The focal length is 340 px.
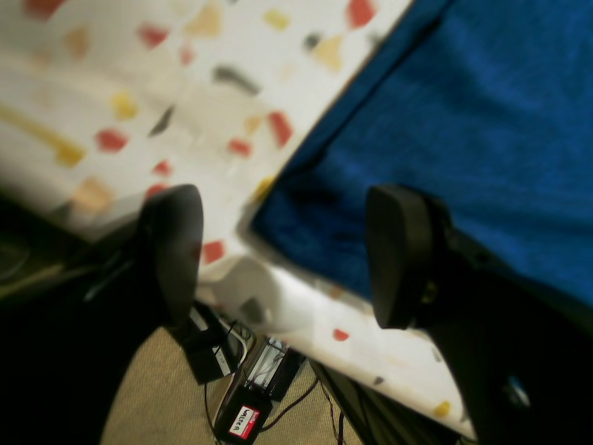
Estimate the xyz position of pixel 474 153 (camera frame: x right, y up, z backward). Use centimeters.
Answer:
(8.6, 3.4, -16.5)

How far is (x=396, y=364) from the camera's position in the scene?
0.149 meters

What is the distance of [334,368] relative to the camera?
5.64 inches

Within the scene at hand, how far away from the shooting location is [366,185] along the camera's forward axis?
0.482 ft

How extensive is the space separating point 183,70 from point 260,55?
31mm

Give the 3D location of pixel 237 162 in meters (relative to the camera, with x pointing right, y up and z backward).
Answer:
(-0.024, 0.024, -0.136)

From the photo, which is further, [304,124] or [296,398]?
[296,398]

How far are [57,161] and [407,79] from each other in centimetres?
14.3

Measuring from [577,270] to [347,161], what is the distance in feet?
0.504

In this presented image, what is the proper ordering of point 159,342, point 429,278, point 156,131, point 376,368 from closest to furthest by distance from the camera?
point 429,278, point 156,131, point 376,368, point 159,342

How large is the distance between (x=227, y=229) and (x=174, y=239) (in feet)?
0.133

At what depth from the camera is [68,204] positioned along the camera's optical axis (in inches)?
4.02

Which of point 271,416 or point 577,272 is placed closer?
point 577,272

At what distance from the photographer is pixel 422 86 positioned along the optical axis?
15.6cm

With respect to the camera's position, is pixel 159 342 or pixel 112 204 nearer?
pixel 112 204

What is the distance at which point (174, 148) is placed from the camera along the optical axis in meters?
0.127

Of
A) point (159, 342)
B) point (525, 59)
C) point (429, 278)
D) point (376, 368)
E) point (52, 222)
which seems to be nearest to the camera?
point (429, 278)

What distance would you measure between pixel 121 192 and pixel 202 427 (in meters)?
1.035

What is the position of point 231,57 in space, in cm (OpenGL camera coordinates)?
(-2.6, 6.5, -13.2)

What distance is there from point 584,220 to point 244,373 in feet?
2.944

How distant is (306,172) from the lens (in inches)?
5.58

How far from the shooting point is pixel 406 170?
15.6 centimetres

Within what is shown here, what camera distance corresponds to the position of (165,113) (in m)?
0.126
